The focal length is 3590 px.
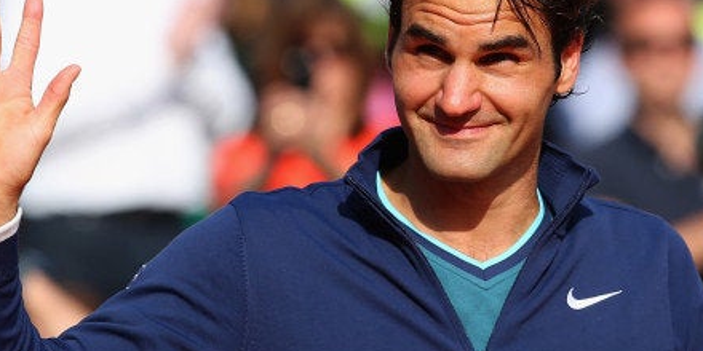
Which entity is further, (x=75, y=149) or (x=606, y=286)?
(x=75, y=149)

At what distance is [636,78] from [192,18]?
1.67 metres

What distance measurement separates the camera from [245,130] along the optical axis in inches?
532

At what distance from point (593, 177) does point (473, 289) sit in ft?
1.49

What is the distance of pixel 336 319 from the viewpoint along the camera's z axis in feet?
20.0

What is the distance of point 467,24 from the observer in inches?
244

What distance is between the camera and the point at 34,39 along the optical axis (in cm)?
576

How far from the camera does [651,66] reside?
13.2m

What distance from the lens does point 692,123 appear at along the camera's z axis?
43.9ft

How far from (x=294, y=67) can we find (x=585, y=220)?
20.1 feet

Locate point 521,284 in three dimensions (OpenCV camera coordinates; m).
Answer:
(0.30, 0.19, 6.29)

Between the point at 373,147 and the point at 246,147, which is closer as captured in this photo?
the point at 373,147

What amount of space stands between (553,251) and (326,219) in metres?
0.42

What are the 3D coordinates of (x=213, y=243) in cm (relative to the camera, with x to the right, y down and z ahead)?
(-24, 12, 611)

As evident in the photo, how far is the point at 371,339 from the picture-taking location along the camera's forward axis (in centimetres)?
608

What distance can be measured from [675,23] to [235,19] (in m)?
1.92

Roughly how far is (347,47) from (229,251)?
669 centimetres

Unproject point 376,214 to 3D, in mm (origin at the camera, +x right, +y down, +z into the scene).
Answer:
(44, 70, 6372)

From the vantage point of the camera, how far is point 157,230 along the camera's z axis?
507 inches

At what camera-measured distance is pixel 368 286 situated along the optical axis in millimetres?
6193

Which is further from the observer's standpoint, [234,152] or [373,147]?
[234,152]
